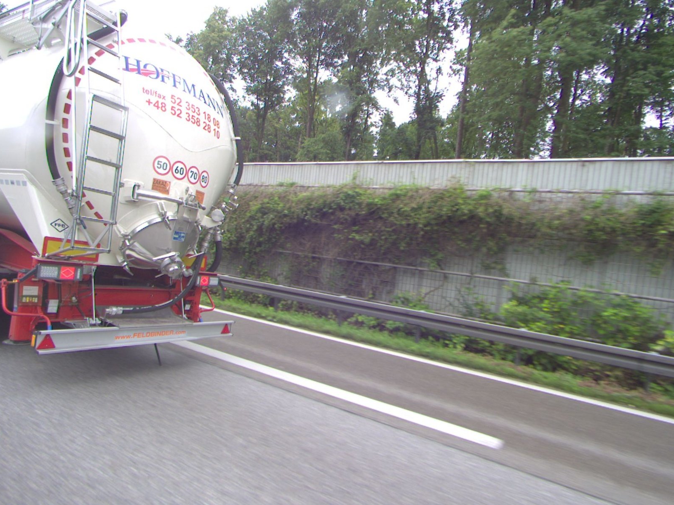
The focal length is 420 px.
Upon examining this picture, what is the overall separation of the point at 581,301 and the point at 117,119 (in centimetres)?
944

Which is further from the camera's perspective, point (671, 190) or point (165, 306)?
point (671, 190)

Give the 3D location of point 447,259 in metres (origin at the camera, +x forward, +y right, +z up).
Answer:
(10.48, 2.78, -0.16)

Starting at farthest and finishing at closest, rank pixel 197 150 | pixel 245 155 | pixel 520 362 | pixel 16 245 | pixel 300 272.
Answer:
pixel 300 272, pixel 520 362, pixel 16 245, pixel 245 155, pixel 197 150

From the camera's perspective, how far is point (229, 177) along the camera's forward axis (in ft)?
13.5

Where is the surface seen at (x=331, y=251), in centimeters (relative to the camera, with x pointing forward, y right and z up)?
(1219, -16, 2)

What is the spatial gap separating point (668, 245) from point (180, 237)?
8967 millimetres

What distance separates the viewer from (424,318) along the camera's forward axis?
8.65m

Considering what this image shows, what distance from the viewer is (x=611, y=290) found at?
874cm

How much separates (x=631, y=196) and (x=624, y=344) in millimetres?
2949

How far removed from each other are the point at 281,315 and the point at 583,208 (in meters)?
7.16

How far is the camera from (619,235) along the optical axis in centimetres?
852

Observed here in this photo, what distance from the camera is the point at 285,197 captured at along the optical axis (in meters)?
12.8

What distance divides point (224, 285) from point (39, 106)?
7.37 feet

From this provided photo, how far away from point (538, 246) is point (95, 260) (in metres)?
8.88

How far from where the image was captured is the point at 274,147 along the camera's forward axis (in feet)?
16.3

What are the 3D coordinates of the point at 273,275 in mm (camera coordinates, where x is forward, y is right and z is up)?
(13380, -2070, -704)

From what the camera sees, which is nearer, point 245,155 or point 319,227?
point 245,155

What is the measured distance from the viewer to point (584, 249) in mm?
8779

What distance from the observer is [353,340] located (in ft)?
28.3

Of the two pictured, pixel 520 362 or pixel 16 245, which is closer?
pixel 16 245

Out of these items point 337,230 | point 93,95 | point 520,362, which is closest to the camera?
point 93,95

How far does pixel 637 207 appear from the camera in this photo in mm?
8384
